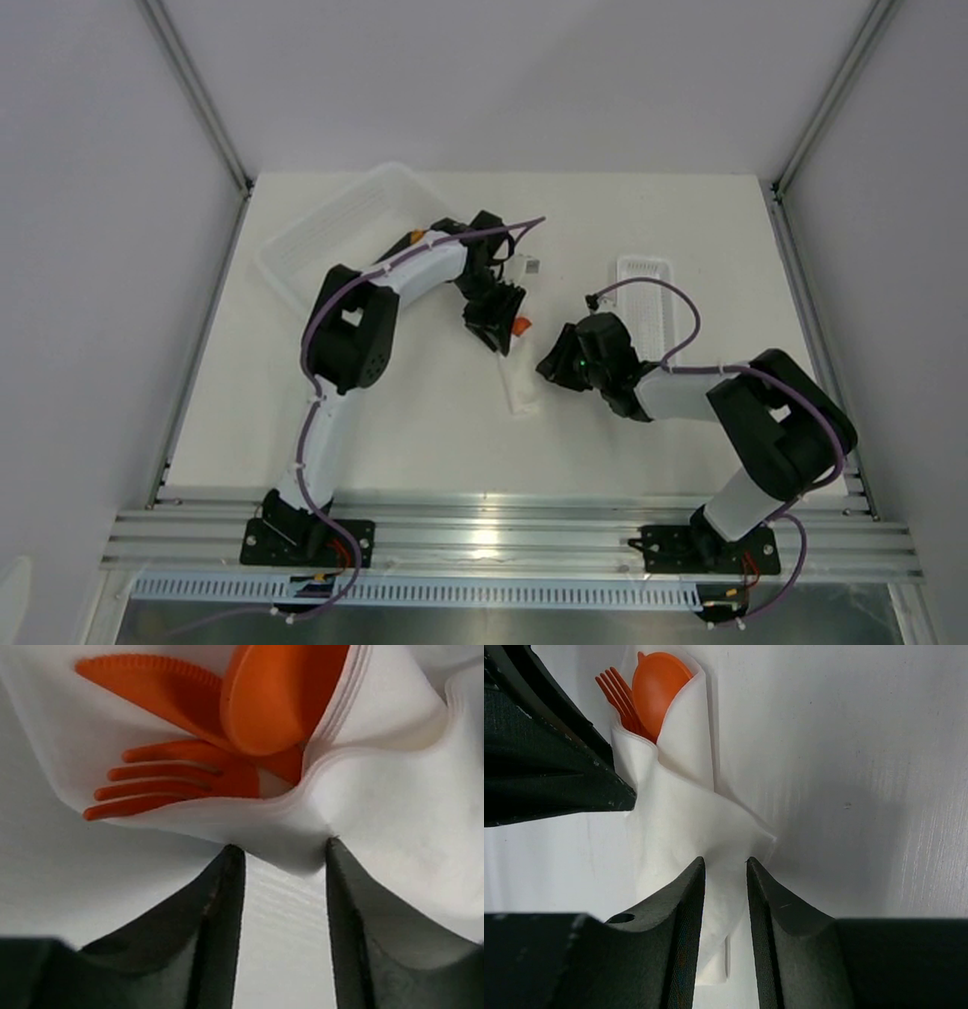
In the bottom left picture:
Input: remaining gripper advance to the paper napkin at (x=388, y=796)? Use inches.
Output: Approximately 0.7 in.
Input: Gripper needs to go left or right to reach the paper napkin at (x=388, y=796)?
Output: Right, as far as I can tell.
